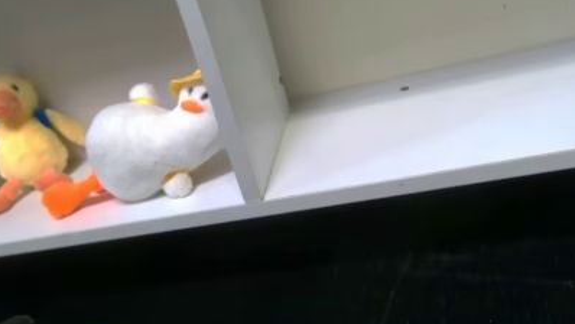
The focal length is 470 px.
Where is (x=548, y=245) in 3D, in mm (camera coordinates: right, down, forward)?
(183, 59, 337)

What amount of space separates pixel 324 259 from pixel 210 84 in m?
0.177

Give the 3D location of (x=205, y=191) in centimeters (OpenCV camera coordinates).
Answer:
(-6.2, 2.3, 35.4)

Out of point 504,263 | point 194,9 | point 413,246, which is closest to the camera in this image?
point 194,9

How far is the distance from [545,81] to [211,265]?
0.311 meters

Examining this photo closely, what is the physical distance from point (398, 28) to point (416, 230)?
0.190m

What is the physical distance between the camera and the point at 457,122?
13.76 inches

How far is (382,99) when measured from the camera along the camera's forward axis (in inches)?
16.96

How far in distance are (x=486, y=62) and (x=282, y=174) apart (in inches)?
9.11

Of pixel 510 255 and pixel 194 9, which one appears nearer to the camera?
pixel 194 9

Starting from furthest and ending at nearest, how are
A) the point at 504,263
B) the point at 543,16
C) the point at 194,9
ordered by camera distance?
the point at 543,16 → the point at 504,263 → the point at 194,9

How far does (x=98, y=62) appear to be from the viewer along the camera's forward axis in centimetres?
45.7

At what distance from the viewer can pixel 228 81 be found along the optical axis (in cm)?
30.0

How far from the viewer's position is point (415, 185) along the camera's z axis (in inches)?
11.82

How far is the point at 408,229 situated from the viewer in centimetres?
39.3

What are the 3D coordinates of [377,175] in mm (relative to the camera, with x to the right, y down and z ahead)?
(58, 9, 309)

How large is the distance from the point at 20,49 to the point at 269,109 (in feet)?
0.863

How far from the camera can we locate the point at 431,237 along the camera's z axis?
1.235 feet

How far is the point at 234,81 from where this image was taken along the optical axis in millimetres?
314

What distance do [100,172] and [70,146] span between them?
14.6cm

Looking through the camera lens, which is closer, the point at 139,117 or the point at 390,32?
the point at 139,117

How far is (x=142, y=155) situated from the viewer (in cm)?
34.0
